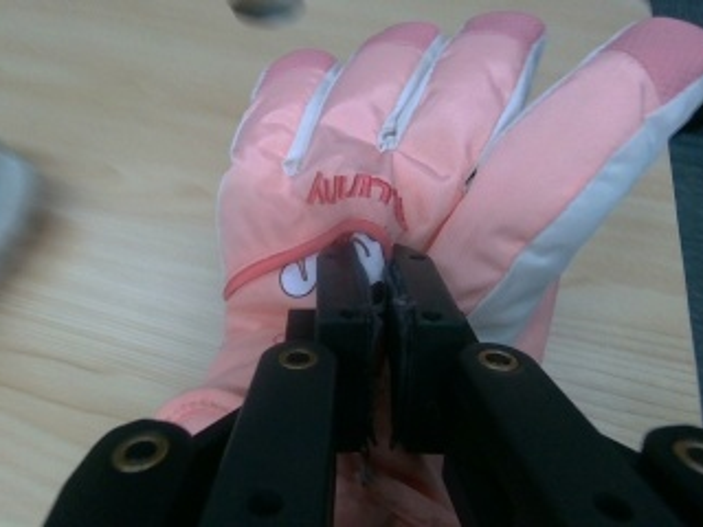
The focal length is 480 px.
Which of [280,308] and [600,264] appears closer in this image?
[280,308]

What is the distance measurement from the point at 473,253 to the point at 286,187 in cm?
4.9

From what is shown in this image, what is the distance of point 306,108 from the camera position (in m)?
0.13

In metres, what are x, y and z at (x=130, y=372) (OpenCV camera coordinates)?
(-0.090, 0.044, 0.188)

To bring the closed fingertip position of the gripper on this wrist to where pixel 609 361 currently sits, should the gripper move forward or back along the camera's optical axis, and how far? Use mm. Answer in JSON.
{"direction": "forward", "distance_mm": 90}

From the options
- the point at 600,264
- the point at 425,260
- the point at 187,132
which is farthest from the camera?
the point at 187,132

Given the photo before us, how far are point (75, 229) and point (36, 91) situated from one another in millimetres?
113

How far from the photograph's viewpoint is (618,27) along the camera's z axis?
1.065 ft

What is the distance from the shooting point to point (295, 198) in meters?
0.12

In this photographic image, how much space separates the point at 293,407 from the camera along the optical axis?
0.06m

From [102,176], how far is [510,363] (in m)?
0.23

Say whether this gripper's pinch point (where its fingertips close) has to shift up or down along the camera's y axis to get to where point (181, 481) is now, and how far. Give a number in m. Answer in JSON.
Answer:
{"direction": "down", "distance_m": 0.018}

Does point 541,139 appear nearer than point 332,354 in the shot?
No

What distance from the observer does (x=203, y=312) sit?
0.20 metres

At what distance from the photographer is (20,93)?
270 mm

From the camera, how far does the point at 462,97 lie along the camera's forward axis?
0.392 feet

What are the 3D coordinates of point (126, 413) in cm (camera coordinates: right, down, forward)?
(-8.7, 5.8, 18.0)

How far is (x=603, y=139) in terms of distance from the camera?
10.2 cm

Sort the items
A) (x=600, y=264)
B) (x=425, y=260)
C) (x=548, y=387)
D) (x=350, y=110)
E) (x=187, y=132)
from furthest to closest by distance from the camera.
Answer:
(x=187, y=132) → (x=600, y=264) → (x=350, y=110) → (x=425, y=260) → (x=548, y=387)

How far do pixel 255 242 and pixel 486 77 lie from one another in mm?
73

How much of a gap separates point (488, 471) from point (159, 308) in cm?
17.3

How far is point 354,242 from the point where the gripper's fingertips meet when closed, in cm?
1.3

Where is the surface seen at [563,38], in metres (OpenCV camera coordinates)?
(0.136, -0.145, 0.315)

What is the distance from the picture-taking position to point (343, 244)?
10.7cm

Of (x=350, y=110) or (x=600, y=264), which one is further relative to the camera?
(x=600, y=264)

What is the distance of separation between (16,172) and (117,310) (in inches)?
2.98

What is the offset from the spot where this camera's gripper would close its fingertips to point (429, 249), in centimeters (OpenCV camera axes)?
(1.7, -1.0, 0.4)
